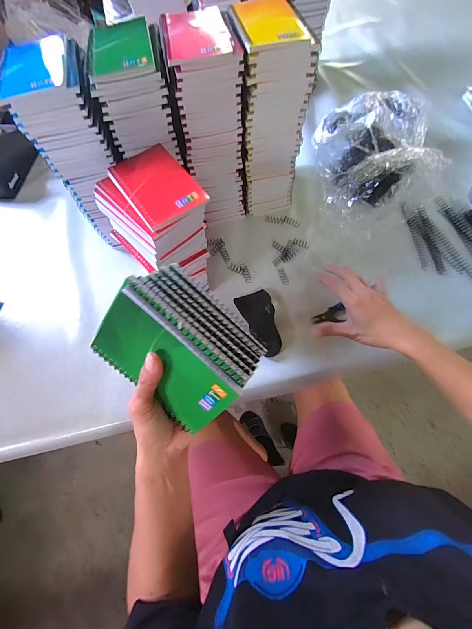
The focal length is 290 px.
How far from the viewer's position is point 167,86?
384 mm

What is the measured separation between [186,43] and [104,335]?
38.2cm

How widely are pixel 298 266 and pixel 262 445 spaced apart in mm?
599

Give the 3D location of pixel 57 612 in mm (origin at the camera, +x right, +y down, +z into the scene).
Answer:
(-567, 944, 931)

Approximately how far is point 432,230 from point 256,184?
343mm

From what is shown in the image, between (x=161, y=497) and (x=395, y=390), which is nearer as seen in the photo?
(x=161, y=497)

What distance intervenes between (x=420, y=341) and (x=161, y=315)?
0.311 metres

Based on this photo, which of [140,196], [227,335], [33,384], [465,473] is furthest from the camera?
[465,473]

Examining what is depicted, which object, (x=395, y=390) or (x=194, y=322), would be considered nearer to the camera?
(x=194, y=322)

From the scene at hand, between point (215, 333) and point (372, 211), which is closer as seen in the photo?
point (215, 333)

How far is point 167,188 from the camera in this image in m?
0.366

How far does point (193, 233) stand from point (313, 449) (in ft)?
1.470

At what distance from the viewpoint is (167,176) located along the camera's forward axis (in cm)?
37.5

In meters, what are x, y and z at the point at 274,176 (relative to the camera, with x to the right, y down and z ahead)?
(0.070, -0.254, 0.540)

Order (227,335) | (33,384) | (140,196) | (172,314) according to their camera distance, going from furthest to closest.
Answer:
(33,384) → (140,196) → (227,335) → (172,314)

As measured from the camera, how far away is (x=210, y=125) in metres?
0.435

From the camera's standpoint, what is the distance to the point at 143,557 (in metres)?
0.295

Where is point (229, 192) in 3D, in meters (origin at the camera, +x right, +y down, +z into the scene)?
(-0.012, -0.225, 0.542)

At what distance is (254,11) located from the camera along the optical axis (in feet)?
1.330

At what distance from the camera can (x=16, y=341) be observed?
1.694 feet

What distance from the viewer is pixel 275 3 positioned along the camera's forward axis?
0.401 meters

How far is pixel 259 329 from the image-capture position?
0.483 m

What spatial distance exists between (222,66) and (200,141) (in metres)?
0.099
